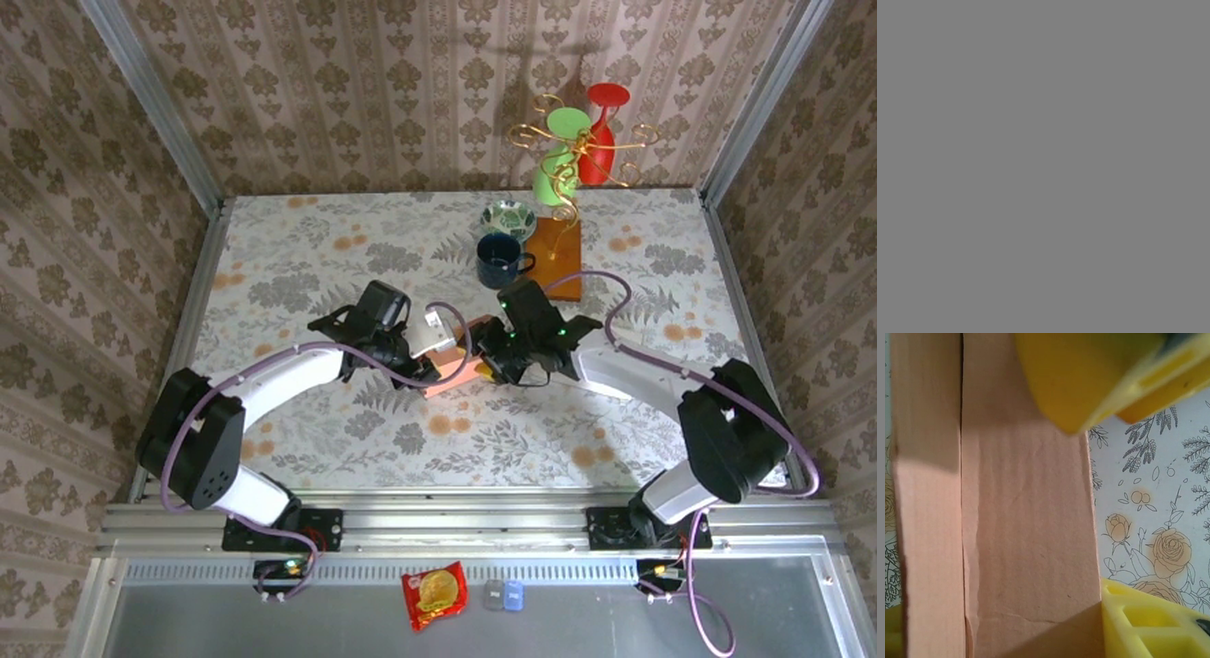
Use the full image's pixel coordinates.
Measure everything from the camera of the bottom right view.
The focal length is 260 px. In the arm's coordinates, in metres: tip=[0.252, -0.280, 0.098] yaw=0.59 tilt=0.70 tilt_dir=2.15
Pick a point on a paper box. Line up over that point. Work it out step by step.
Paper box: pixel (1028, 537)
Where the gripper would land: (1035, 592)
Gap right in the picture ≈ -0.002 m
Gap up in the picture ≈ 0.017 m
Picture right, in the arm's axes = (cos(yaw), sin(yaw)) = (cos(0.59), sin(0.59)) = (0.831, 0.556)
Picture up, in the arm's axes = (-sin(yaw), cos(yaw)) = (-0.556, 0.831)
Move = gap right · picture right + gap up · picture up = -0.002 · (0.831, 0.556) + 0.017 · (-0.556, 0.831) = (-0.011, 0.013) m
Target = tip + move = (0.252, -0.280) + (-0.011, 0.013) = (0.241, -0.267) m
Length of the move = √((-0.011)² + 0.013²) = 0.017 m
Lined up already (within 0.02 m)? 0.017 < 0.02, so yes
